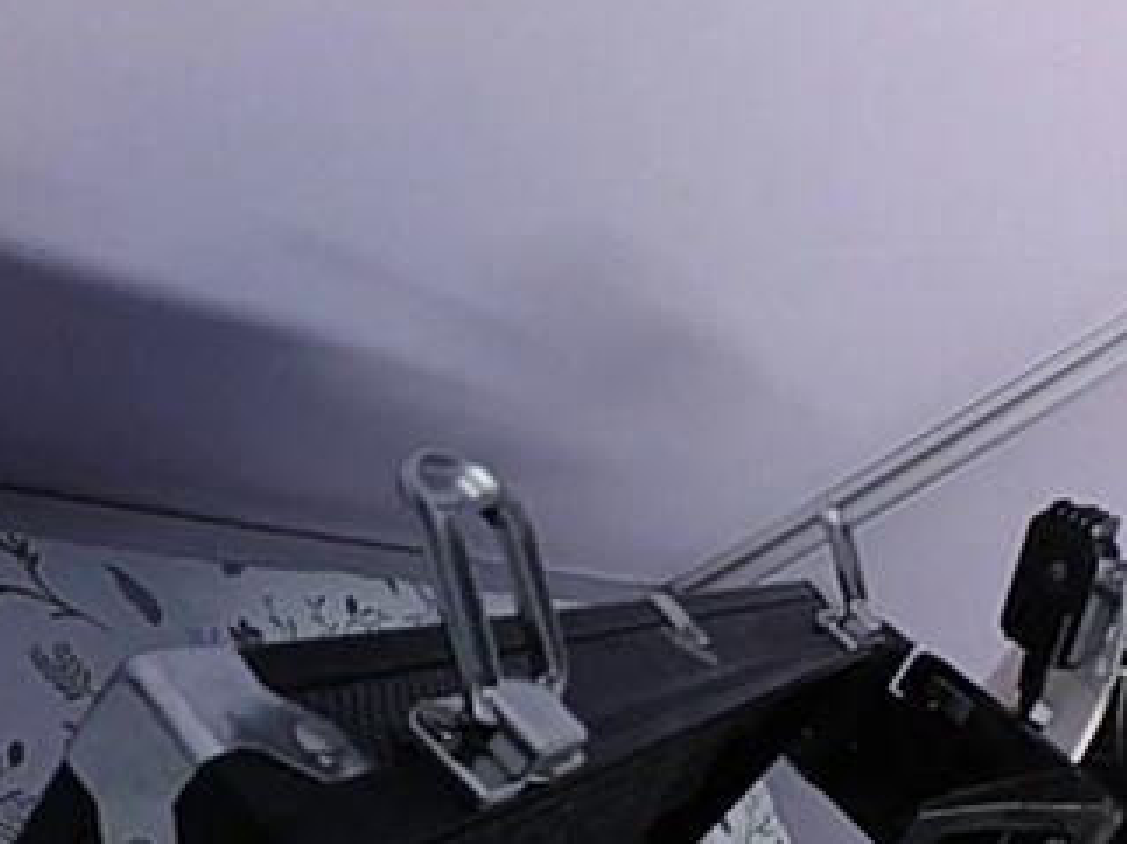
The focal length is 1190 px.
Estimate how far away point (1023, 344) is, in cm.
76.5
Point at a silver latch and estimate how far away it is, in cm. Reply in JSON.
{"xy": [502, 733], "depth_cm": 13.7}
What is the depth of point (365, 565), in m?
0.572
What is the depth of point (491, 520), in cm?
14.9
